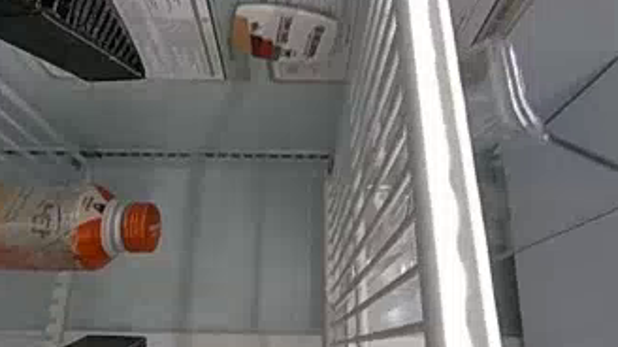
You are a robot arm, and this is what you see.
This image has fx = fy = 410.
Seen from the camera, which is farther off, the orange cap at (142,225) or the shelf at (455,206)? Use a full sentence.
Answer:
Seen from the camera, of the orange cap at (142,225) and the shelf at (455,206) the further one is the orange cap.
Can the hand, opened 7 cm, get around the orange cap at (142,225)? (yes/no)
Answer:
yes
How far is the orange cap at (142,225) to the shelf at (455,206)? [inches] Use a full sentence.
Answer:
Measured point to point, the orange cap at (142,225) and the shelf at (455,206) are 9.7 in apart.
